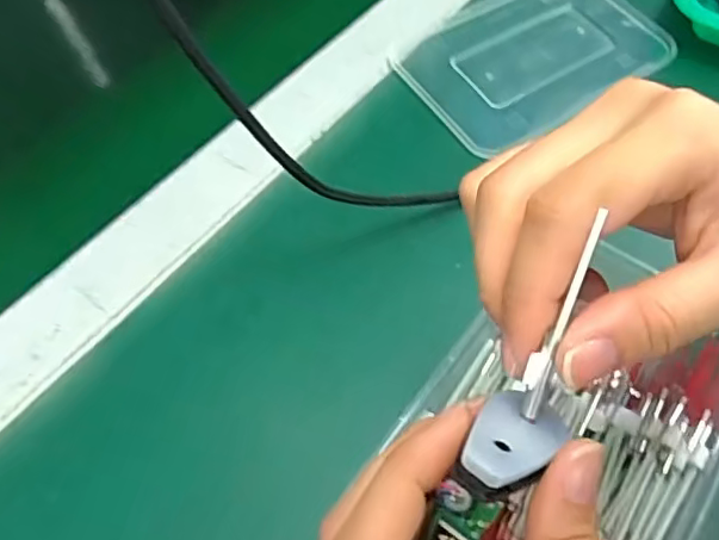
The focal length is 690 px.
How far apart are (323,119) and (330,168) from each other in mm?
33

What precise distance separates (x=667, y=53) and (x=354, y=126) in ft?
0.692

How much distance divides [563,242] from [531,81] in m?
0.281

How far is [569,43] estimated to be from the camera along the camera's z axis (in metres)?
0.431

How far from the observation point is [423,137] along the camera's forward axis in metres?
0.406

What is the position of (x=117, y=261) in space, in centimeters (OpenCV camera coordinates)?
(-11.6, -0.6, 38.9)

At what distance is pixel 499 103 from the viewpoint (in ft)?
1.338

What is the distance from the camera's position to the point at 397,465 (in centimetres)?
16.8

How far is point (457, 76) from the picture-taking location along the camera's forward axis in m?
0.421

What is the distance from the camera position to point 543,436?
0.170 meters

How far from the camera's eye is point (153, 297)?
37.5 cm

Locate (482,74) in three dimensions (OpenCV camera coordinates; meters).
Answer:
(0.079, -0.124, 0.421)

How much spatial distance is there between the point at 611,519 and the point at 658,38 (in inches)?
12.55

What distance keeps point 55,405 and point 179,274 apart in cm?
7.7

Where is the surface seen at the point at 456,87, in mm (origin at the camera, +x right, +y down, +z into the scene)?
(62, -114, 417)

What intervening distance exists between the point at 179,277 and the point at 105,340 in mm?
43

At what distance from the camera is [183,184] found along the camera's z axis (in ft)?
1.329

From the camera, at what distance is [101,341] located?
0.365 meters
